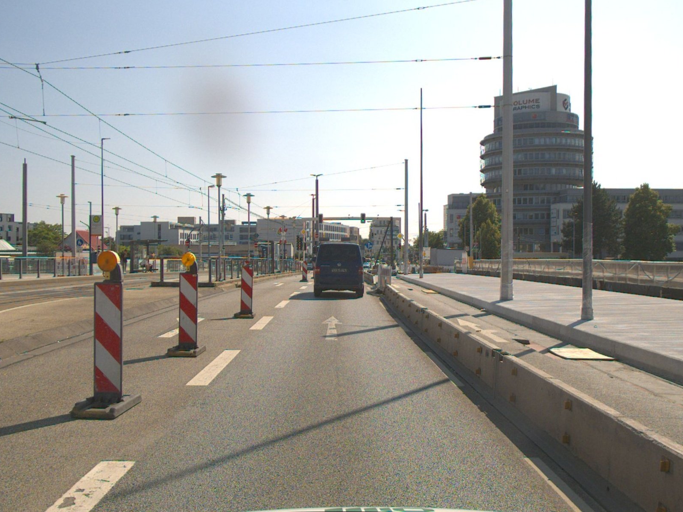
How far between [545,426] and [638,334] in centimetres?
701

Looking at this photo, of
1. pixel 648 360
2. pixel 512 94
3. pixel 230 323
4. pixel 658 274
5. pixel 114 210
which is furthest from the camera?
pixel 114 210

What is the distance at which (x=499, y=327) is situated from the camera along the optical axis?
15328 millimetres

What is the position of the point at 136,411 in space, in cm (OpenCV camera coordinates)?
(-198, 143, 668)

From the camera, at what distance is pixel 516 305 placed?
19.0 meters

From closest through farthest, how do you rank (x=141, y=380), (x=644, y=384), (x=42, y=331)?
(x=141, y=380)
(x=644, y=384)
(x=42, y=331)

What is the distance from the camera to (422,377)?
887 centimetres

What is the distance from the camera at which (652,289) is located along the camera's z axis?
77.2 ft

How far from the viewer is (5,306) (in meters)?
17.2

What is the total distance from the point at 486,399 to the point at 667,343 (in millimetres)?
4909

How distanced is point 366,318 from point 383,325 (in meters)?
1.65

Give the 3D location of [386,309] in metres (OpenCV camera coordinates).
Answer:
(1.29, 1.47, 19.90)

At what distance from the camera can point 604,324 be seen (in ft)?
45.4

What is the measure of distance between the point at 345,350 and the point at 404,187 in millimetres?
50623

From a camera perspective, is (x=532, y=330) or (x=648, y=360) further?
(x=532, y=330)

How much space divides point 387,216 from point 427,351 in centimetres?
6523

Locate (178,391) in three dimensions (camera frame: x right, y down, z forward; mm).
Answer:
(-1812, 1431, 7675)

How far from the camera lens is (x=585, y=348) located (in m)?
12.3

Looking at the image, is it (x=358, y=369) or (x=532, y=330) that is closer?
(x=358, y=369)

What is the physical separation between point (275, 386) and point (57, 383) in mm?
2520

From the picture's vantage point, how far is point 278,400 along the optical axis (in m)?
7.31

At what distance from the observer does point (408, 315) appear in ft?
50.1

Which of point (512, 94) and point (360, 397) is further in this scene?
point (512, 94)
